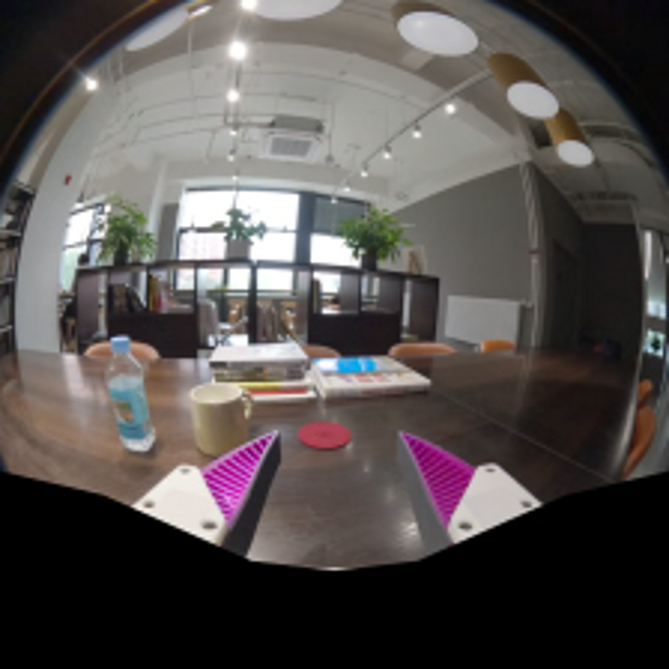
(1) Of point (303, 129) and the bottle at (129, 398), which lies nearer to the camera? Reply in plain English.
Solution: The bottle at (129, 398) is nearer the lens.
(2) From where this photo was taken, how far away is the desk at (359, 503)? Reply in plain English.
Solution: Roughly 0.8 feet.
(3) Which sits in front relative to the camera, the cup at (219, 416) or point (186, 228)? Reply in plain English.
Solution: The cup at (219, 416) is closer to the camera.
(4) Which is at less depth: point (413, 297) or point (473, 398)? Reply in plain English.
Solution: It looks like point (473, 398) is nearer.
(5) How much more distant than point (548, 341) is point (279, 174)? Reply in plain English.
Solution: About 8.9 feet.
